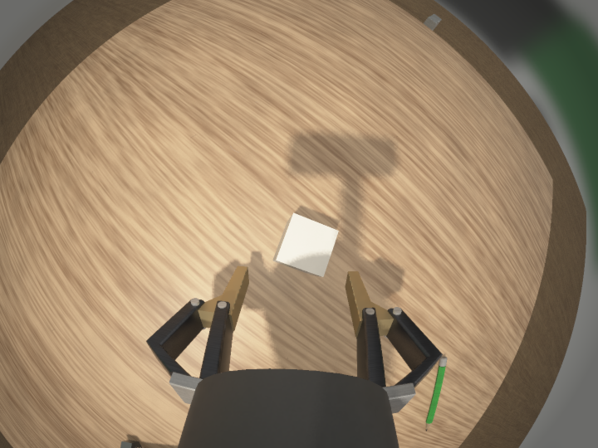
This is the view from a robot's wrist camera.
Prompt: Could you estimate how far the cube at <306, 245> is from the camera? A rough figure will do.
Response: The cube at <306, 245> sits about 15 cm away.

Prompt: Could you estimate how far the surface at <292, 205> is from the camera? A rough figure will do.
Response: The surface at <292, 205> sits about 19 cm away.

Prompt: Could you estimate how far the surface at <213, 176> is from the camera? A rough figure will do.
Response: The surface at <213, 176> sits about 18 cm away.

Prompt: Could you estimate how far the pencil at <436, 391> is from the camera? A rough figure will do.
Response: The pencil at <436, 391> sits about 18 cm away.

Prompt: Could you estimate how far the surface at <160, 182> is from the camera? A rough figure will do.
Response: The surface at <160, 182> sits about 17 cm away.

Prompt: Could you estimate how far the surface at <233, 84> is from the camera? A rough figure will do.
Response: The surface at <233, 84> sits about 20 cm away.

